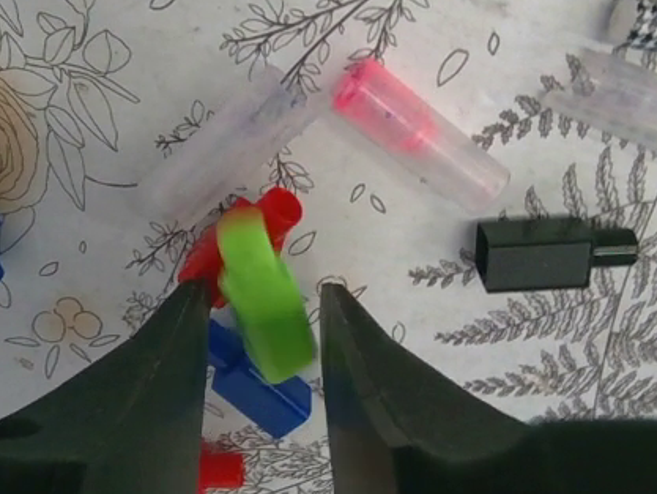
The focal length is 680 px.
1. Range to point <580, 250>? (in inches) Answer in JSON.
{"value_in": 5.9}
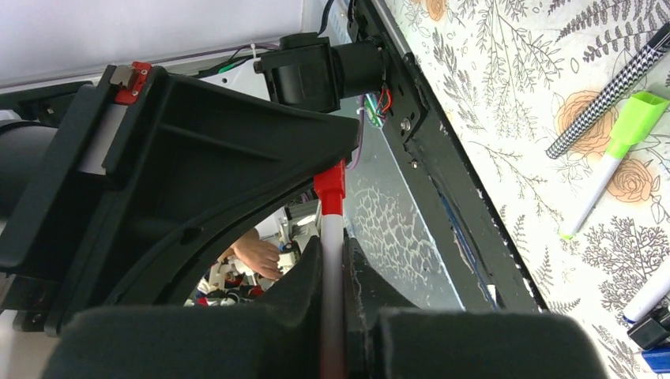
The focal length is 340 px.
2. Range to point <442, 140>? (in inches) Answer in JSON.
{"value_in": 14.1}
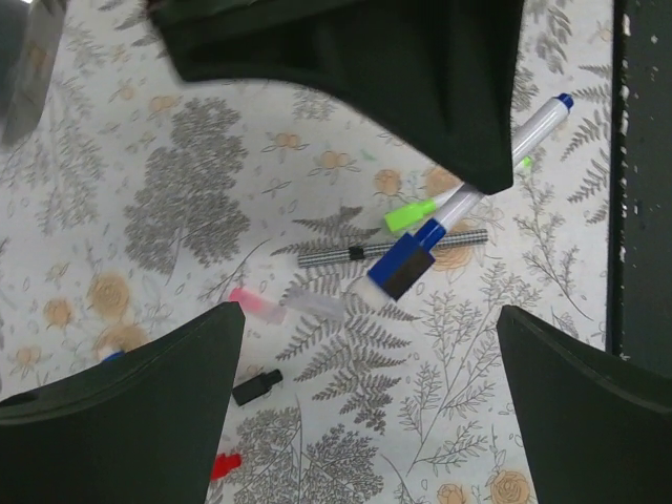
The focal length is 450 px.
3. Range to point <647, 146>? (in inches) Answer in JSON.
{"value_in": 11.6}
